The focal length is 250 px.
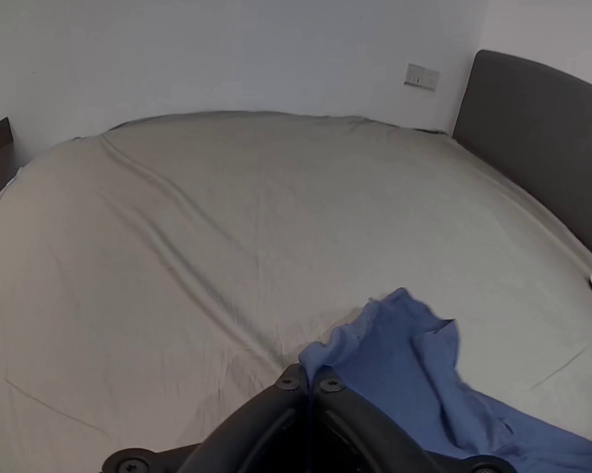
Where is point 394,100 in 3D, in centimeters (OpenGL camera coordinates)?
(42.9, 62.2, -99.2)

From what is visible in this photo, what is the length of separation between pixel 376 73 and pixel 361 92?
0.11 meters

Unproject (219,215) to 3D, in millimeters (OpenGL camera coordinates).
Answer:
(-128, 36, -416)

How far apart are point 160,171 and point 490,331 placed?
0.70m

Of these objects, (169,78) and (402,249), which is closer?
(402,249)

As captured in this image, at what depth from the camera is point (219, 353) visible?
0.24 metres

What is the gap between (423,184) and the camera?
581 mm

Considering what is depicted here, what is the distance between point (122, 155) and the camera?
0.62 m

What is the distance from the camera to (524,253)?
0.41 m

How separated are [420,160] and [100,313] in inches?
34.12

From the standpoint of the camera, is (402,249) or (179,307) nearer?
(179,307)

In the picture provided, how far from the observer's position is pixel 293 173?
552mm

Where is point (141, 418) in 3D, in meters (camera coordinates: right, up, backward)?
(-0.153, -0.169, -0.173)

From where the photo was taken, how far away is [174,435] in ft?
0.55

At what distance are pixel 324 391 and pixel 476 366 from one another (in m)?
0.28

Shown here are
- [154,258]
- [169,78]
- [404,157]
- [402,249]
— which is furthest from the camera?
[169,78]

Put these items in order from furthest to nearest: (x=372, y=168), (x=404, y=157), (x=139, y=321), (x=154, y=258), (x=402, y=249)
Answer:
(x=404, y=157)
(x=372, y=168)
(x=402, y=249)
(x=154, y=258)
(x=139, y=321)

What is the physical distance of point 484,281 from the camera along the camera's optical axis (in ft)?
1.12

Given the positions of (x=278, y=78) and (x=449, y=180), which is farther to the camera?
(x=278, y=78)

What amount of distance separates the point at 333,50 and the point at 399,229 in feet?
2.74

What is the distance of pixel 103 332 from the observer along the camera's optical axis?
0.24 meters

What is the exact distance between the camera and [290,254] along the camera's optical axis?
1.172 ft

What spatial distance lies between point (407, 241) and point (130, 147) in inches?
31.89
